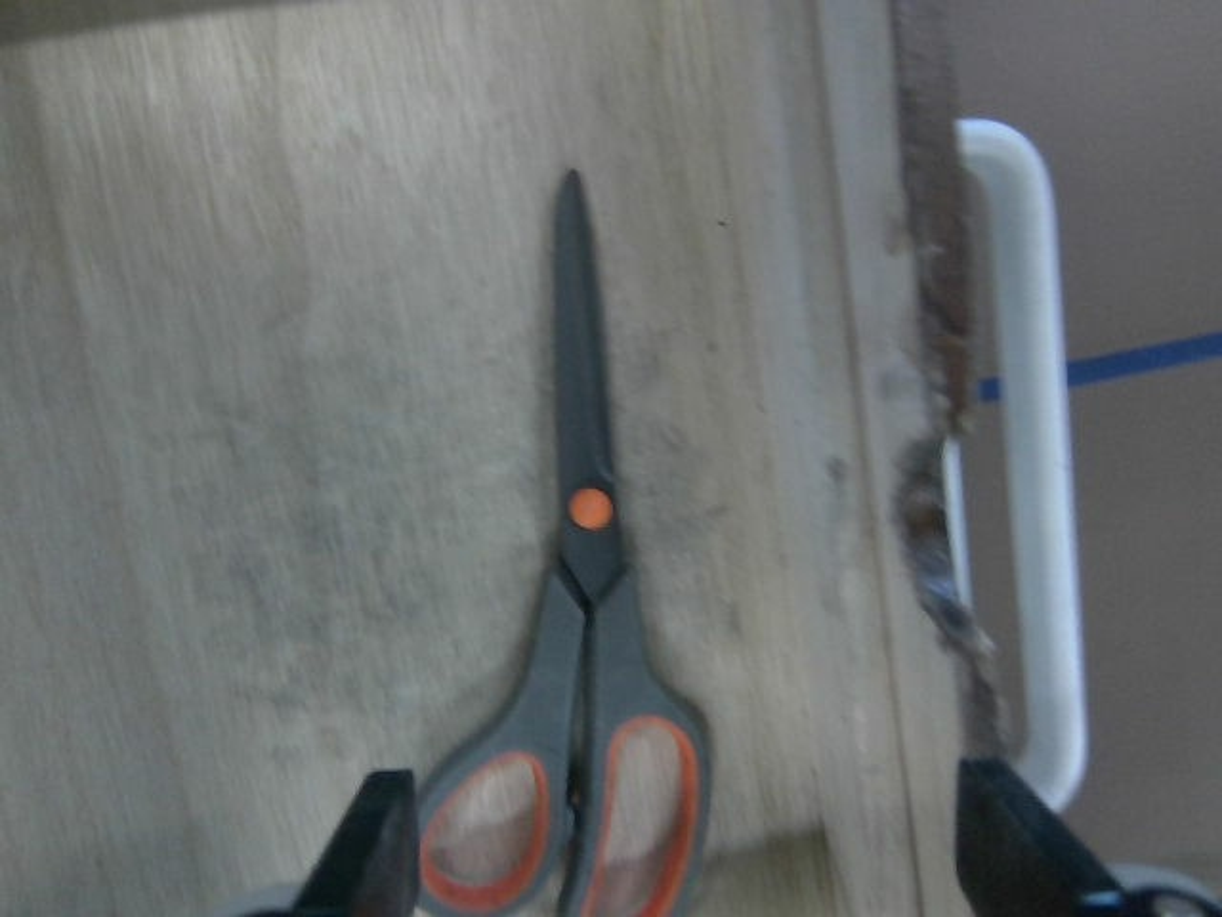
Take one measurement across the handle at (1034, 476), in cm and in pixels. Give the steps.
True size ~ 15.7 cm
Endpoints: (1002, 124), (1064, 805)
Size in pixels = sqrt((1064 - 1002)**2 + (805 - 124)**2) = 684 px
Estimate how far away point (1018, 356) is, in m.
0.195
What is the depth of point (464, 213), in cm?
20.7
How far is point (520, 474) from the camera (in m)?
0.218
